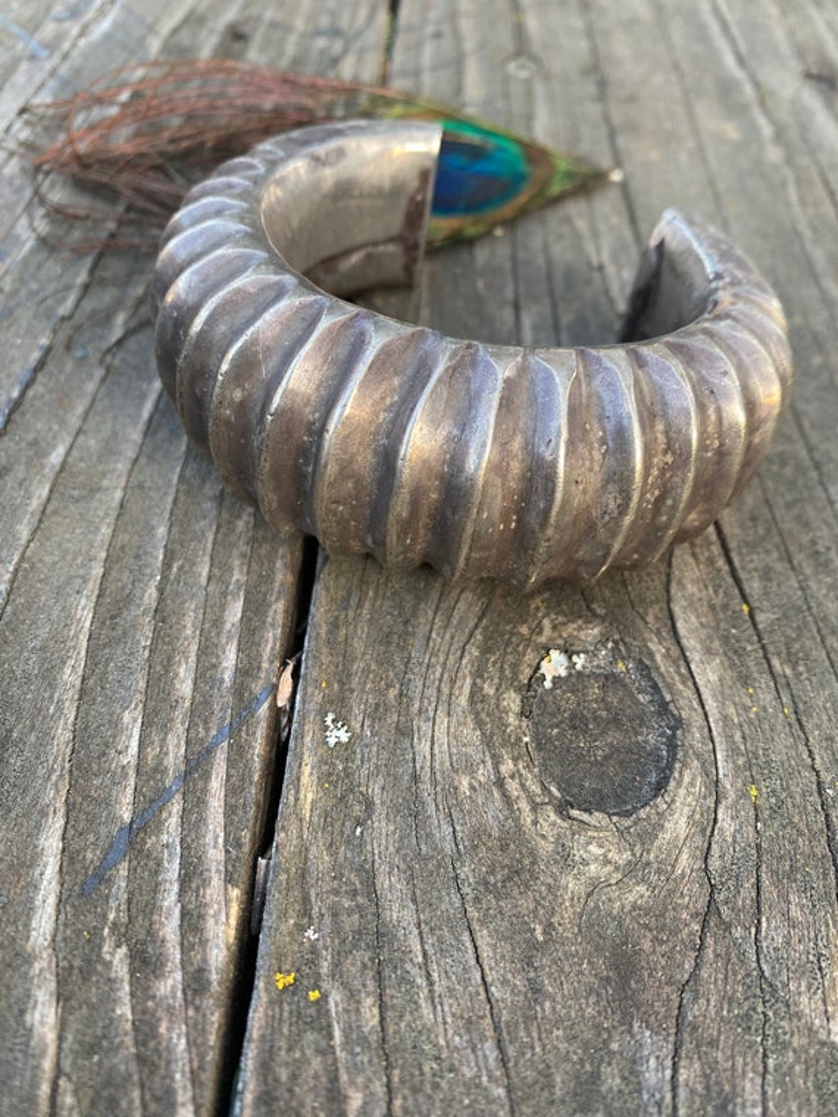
camera depth of the silver cuff bracelet at pixel (447, 399) - 14.2 cm
sensor-to-peacock feather distance - 21.8 cm
the spot at pixel (181, 575) camera distance - 15.7 cm
